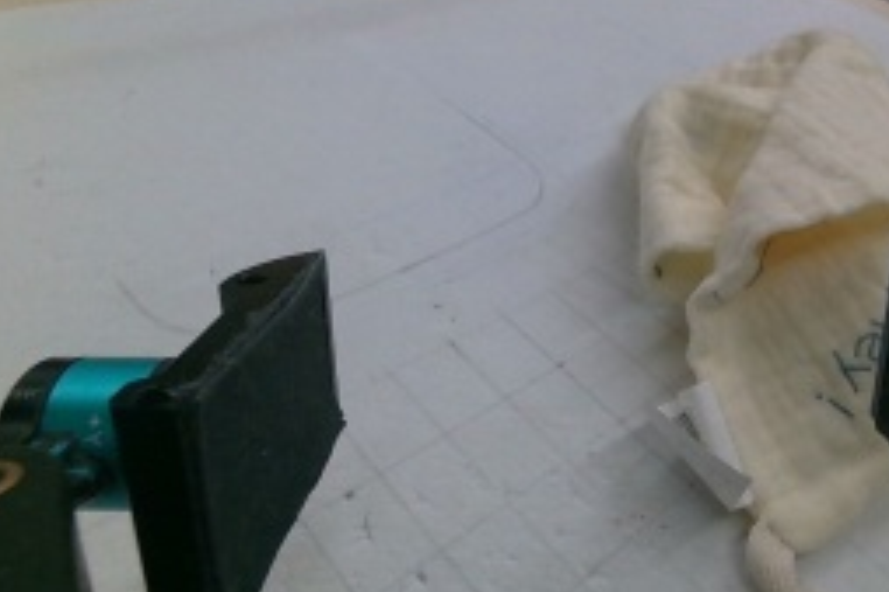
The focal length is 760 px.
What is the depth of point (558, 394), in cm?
20.3
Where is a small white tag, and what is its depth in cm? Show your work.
Position in the image: (687, 422)
Edges: (679, 402), (732, 508)
Size in the image = √((732 - 679)² + (508 - 402)²) = 119 px
True size ≈ 2.7 cm
Distance = focal length × true size / size in the image = 760 × 2.7 / 119 = 17.2 cm
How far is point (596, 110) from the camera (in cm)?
33.0
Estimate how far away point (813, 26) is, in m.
0.457
